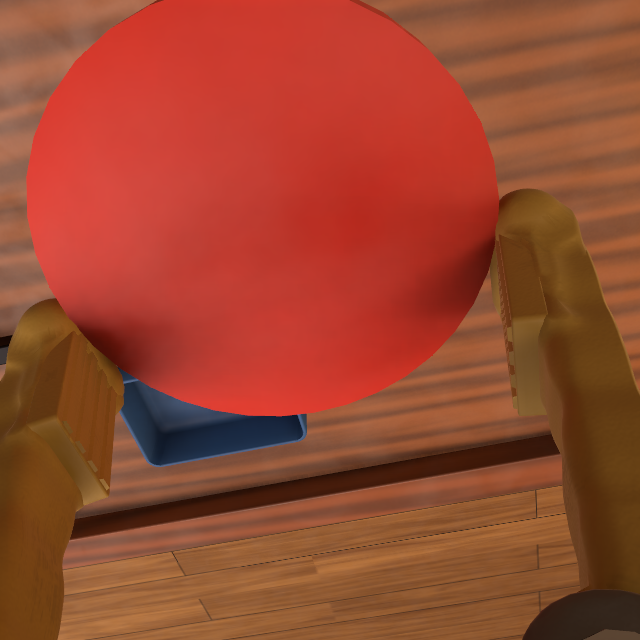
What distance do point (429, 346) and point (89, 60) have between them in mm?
85

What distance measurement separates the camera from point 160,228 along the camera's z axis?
0.110 meters

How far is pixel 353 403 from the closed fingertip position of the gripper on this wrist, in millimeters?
379

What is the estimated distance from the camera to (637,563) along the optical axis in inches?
2.39

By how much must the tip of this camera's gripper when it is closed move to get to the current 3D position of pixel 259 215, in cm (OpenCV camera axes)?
(-0.5, -1.5, -2.7)

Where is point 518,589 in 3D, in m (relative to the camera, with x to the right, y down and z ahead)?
(0.660, 0.896, 2.021)

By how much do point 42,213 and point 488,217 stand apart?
0.083 m

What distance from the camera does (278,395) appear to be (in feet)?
0.443

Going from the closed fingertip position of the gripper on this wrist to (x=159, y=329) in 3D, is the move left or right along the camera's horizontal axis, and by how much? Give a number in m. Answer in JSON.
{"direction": "left", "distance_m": 0.026}

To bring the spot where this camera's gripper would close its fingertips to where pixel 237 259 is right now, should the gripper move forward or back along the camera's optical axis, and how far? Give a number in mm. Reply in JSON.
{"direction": "back", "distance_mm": 22}

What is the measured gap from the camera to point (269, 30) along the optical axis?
95 mm

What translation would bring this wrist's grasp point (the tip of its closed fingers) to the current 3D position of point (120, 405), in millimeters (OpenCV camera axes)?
(-40, 23, 4)

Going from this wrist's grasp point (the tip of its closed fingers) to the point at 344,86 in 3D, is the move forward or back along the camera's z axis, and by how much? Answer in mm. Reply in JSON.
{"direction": "back", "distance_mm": 37}

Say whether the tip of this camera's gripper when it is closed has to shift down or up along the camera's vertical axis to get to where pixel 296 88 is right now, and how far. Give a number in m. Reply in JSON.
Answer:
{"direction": "up", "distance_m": 0.034}

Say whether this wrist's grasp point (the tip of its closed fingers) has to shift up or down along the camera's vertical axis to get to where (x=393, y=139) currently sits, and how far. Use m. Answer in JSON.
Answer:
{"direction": "up", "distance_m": 0.027}

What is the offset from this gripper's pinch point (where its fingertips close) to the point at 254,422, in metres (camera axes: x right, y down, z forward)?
(-0.047, 0.088, 0.361)

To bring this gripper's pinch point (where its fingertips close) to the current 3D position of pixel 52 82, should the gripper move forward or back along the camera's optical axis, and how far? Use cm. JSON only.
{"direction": "forward", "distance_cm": 22.4}

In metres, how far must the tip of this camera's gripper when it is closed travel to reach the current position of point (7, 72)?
0.315

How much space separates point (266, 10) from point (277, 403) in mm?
80

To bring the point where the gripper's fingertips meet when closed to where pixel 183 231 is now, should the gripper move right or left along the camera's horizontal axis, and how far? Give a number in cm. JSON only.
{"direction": "left", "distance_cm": 1.8}
